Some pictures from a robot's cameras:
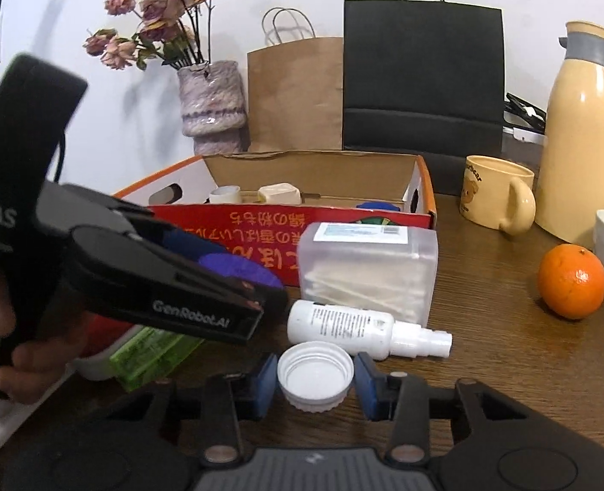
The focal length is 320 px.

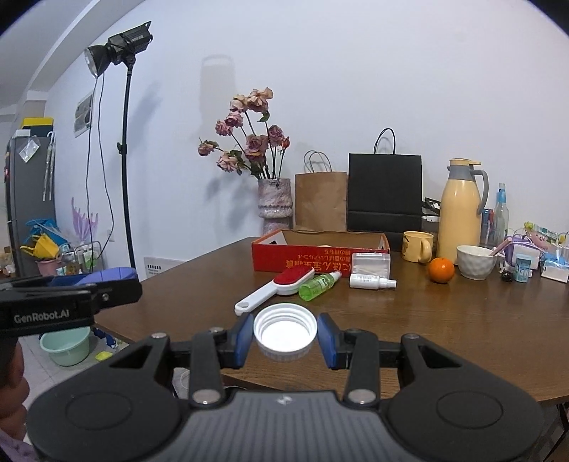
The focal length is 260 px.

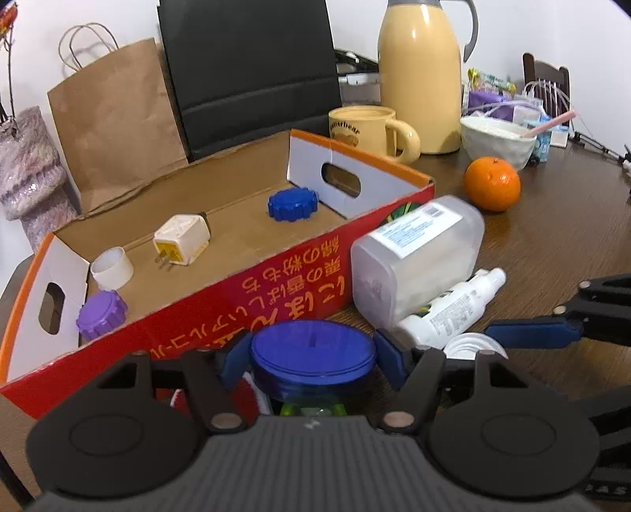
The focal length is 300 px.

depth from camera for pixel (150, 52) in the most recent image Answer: 11.9 inches.
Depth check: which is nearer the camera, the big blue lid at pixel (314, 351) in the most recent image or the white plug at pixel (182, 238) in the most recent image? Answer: The big blue lid.
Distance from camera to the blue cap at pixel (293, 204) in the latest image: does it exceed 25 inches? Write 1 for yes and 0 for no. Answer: 0
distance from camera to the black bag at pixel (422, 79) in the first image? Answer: 16.2 inches.
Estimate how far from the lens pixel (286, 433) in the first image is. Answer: 5.4 inches.
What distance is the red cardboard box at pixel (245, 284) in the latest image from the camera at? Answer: 5.6 inches.
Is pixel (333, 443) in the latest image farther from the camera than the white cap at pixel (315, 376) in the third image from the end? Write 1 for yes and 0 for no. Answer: 0
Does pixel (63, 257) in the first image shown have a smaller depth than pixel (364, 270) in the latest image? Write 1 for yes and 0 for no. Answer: 1
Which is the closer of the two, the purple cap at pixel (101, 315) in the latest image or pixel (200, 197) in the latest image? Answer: The purple cap at pixel (101, 315) in the latest image.
